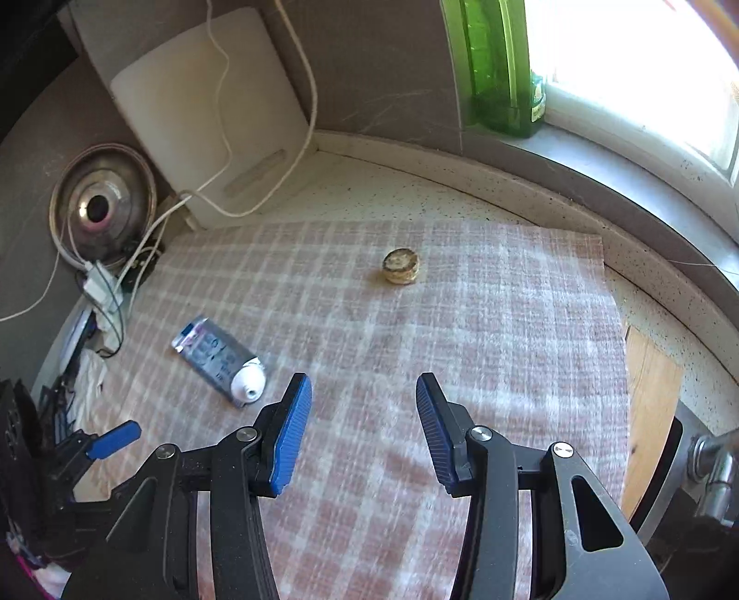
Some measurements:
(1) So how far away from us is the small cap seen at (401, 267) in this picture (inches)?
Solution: 10.3 inches.
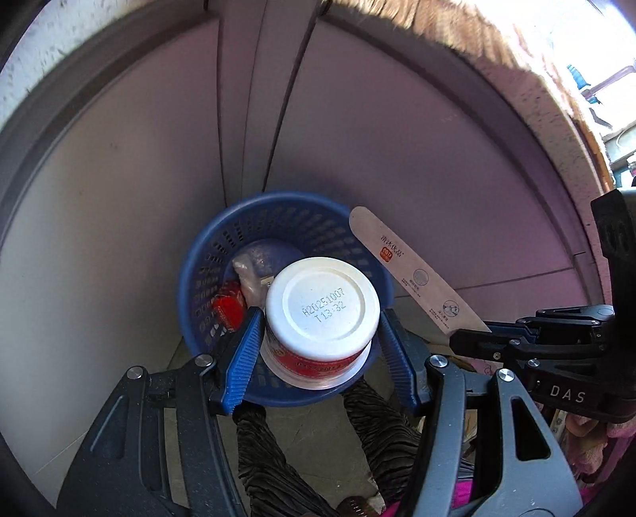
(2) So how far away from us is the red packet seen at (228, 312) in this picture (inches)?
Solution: 13.1 inches.
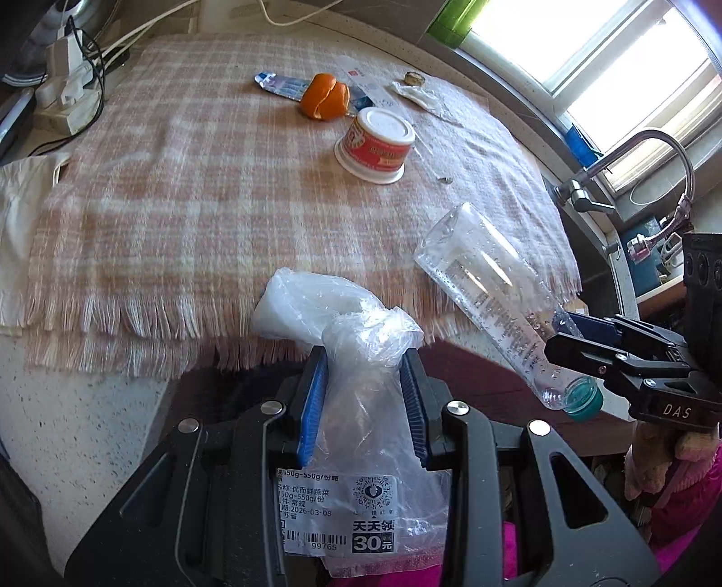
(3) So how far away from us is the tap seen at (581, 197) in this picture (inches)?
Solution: 15.9 inches.
